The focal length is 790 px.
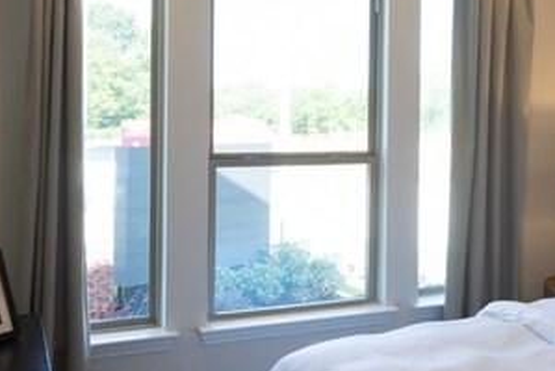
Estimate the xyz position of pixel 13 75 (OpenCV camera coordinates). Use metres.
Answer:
(-1.00, -0.43, 3.24)

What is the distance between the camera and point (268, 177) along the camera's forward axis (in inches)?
147

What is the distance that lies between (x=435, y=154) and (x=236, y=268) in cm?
114

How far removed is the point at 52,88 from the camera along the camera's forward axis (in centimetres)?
316

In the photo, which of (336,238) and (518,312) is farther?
(336,238)

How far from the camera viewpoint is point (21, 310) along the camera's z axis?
3154 mm

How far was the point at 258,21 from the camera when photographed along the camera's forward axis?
369 centimetres

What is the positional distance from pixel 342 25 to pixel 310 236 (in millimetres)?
1029

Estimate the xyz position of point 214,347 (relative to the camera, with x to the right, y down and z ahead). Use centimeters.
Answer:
(-27, 72, 357)

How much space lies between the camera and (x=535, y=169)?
158 inches

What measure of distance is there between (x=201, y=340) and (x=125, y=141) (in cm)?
92

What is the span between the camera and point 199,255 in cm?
352

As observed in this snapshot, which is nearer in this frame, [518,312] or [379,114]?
[518,312]

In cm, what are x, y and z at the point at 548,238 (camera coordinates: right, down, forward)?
(145, 28, 407)

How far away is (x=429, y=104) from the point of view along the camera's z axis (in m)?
3.94

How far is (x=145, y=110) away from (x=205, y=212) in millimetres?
507

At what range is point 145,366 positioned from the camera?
3.47 metres

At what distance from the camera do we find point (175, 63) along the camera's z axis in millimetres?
3427

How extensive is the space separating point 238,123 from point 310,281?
831 mm

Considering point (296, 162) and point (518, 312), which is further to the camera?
point (296, 162)

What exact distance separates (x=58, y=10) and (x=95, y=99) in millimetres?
450
